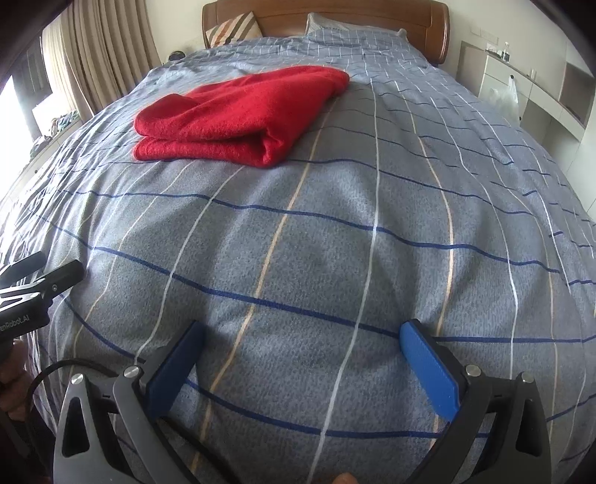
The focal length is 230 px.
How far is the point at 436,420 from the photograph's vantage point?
0.061 metres

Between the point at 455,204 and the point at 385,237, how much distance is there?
6.4 centimetres

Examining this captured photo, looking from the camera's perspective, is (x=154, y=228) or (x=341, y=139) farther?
(x=341, y=139)

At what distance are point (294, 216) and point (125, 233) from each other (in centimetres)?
11.1

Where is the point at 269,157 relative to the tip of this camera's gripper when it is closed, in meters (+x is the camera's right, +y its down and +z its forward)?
(-0.021, -0.100, 0.010)

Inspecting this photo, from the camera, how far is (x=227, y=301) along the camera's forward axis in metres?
0.092

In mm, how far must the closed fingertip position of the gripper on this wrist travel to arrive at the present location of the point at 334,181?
83

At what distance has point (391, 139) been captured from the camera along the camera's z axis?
0.541ft

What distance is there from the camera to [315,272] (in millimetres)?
98

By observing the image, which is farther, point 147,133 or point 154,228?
point 147,133

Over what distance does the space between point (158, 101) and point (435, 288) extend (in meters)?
0.273

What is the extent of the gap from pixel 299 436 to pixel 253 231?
9.2 centimetres

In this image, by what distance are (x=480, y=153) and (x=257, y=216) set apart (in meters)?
0.234

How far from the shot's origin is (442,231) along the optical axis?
10.8 cm

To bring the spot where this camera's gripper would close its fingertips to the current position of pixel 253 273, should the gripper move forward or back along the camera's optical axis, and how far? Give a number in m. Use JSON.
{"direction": "back", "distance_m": 0.030}

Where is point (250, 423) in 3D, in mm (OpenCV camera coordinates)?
(-18, 61, 66)

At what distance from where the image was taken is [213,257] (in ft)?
0.340

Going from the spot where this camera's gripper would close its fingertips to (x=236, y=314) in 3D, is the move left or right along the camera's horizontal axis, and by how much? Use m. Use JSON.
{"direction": "left", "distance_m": 0.027}

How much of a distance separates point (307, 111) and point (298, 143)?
33mm

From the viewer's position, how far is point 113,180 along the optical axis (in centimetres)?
16.5

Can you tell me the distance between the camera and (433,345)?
69mm

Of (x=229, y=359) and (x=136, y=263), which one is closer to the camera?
(x=229, y=359)

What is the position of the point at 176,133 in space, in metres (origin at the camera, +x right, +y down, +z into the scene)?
(-0.102, -0.100, 0.148)

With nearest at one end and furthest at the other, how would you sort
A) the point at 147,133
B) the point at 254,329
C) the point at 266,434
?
1. the point at 266,434
2. the point at 254,329
3. the point at 147,133

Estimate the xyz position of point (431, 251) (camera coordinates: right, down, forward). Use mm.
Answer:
(65, -2, 101)

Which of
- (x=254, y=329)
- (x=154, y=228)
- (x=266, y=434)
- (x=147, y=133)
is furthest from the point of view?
(x=147, y=133)

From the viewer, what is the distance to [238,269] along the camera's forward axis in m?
0.100
